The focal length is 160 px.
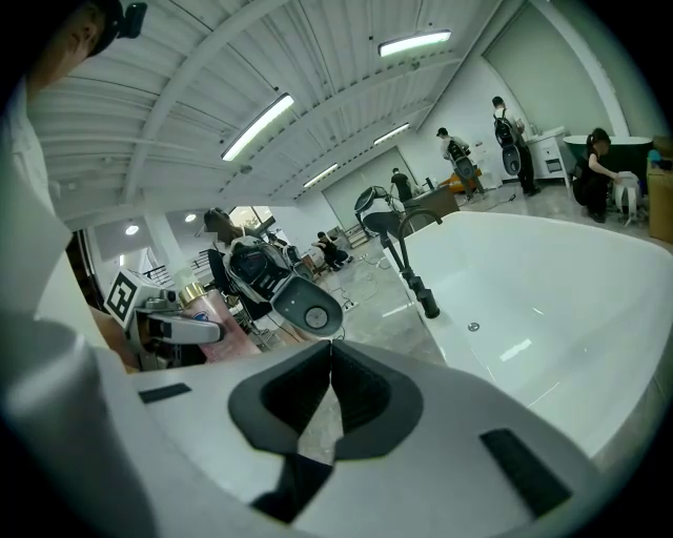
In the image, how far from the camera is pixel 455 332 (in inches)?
13.51

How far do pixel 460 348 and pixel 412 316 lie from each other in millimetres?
1051

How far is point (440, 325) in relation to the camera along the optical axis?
1.305 feet

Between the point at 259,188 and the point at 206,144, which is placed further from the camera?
the point at 259,188

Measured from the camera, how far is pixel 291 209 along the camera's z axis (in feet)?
16.399

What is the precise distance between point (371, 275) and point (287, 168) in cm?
340.1

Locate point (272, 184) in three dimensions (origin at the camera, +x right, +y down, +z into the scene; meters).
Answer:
(-1.699, -2.190, 3.981)

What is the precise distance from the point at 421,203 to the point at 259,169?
3234 millimetres

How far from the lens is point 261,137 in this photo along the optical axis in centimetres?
210.6

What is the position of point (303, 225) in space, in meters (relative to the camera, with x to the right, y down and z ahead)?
(-1.014, -1.248, 5.082)

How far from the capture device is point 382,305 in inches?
65.95

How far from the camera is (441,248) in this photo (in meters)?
1.184

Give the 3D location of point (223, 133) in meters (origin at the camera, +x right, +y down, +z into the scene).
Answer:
(-1.507, -1.764, 1.530)

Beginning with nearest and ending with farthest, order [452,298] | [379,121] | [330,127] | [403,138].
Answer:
[452,298], [330,127], [379,121], [403,138]

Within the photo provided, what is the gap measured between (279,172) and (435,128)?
4.804 meters

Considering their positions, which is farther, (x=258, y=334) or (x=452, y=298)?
(x=258, y=334)

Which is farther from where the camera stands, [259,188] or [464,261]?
[259,188]

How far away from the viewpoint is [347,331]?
1.560 metres

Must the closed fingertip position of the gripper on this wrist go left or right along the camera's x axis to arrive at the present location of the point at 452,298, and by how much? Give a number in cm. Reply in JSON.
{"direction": "right", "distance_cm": 87.8}

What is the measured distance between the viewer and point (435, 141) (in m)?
3.757

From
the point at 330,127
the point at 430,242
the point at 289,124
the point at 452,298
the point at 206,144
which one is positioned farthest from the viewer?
the point at 330,127

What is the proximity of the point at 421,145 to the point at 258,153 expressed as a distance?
16.981 feet

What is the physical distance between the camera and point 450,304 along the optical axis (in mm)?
972

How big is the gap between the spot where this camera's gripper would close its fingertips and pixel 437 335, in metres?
0.423

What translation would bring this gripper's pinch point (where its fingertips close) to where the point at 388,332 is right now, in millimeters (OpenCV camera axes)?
(468, 537, 1143)

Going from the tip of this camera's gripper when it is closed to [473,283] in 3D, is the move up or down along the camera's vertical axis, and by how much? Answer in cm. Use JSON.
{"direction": "down", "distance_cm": 9.7}

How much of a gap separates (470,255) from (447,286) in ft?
1.038
